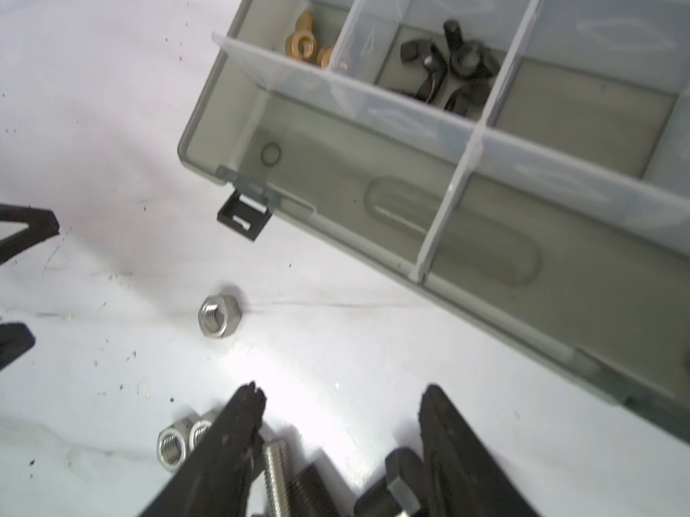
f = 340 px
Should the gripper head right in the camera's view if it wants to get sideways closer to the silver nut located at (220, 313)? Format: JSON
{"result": "no"}

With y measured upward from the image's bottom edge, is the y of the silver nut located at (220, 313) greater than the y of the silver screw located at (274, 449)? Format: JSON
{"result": "yes"}

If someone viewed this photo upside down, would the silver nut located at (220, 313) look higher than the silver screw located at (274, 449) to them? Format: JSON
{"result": "no"}

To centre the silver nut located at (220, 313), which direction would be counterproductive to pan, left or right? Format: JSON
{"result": "right"}

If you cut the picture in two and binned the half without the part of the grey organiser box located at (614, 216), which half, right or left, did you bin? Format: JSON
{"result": "left"}

